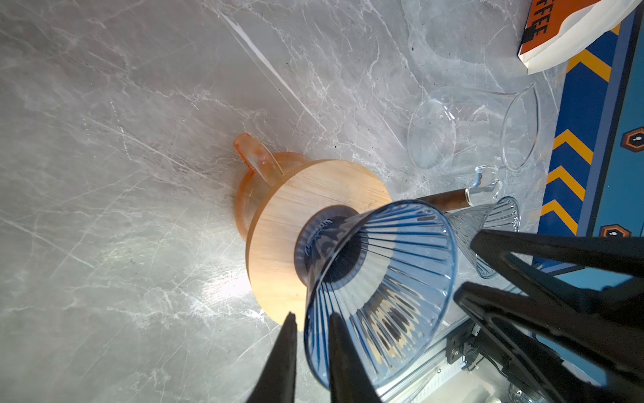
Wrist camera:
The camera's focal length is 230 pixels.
The round light wooden disc: still ahead of the fingertips after they advance 0.04 m in the direction they face? Yes or no?
=> yes
What's the planar correction from the current tool axis to the round light wooden disc? Reply in plain English.
=> 0.012 m to the right and 0.028 m up to line up with the round light wooden disc.
